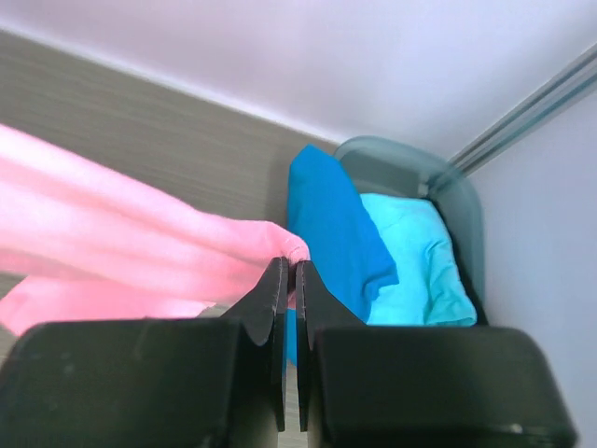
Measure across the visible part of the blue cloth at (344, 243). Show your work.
Physical span ~ 20.2 cm
Opposite edges: (292, 162), (377, 293)
Span in pixels = sqrt((377 - 292)**2 + (293 - 162)**2) = 156 px
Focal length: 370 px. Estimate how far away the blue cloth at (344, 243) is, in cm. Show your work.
Depth = focal length * physical span / span in pixels = 370 * 20.2 / 156 = 47.9 cm
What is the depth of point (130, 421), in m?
0.03
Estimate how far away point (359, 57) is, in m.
0.48
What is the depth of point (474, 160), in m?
0.59
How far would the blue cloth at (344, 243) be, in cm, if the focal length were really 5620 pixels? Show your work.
Depth = focal length * physical span / span in pixels = 5620 * 20.2 / 156 = 727.7 cm
